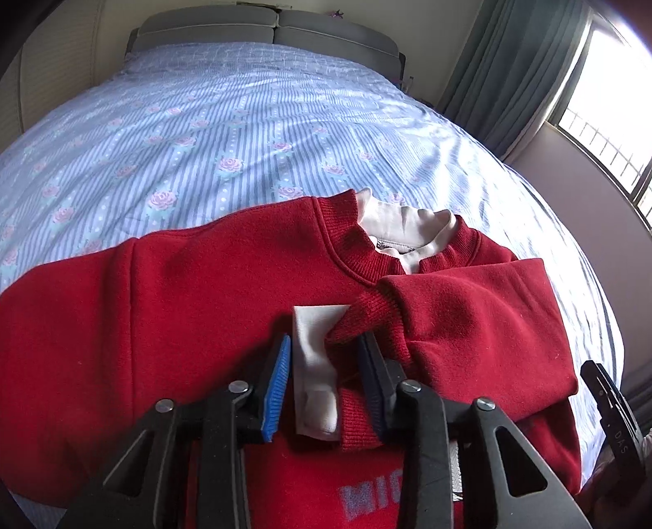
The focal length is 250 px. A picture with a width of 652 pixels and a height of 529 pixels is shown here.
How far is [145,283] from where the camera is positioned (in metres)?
0.105

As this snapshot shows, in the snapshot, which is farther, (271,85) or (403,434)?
(271,85)

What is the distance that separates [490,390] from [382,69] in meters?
1.848

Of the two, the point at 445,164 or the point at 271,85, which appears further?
the point at 271,85

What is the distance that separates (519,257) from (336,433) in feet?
1.102

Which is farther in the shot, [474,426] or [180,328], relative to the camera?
[180,328]

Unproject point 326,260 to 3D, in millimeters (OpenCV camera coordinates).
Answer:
(0, -2, 153)

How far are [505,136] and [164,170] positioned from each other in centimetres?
192.0

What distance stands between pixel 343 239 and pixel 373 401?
10.3 cm

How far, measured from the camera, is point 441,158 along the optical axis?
381 mm

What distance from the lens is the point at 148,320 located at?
0.315 feet

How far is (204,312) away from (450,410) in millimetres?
113

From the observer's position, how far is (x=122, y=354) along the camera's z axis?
0.081 meters

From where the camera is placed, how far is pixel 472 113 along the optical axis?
57.79 inches

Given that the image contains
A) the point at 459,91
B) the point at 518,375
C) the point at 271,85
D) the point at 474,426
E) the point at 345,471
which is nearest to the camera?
the point at 474,426

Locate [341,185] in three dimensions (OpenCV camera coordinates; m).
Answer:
(0.014, -0.072, 0.223)

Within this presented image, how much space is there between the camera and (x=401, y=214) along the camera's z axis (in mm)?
203

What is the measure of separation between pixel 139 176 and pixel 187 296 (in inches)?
5.40

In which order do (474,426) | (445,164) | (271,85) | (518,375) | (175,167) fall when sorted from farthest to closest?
(271,85) > (445,164) > (175,167) > (518,375) > (474,426)

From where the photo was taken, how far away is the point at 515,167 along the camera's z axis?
1303 mm

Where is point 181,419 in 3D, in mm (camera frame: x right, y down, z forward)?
(-46, 48, 59)

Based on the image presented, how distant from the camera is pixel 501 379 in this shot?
11.2cm

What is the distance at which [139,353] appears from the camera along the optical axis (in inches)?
3.37
